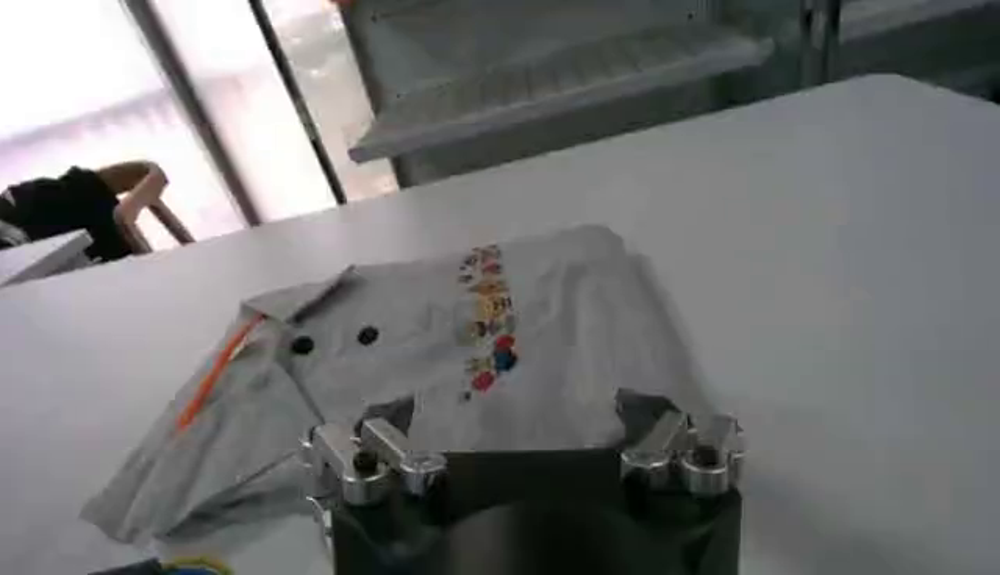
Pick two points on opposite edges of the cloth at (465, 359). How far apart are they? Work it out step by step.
True size ≈ 33.7 cm
Endpoints: (153, 425), (661, 318)
Size in pixels = √((661 − 153)² + (425 − 318)²) = 519 px
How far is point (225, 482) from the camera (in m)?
0.275
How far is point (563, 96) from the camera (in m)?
1.061
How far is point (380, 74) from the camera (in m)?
1.421
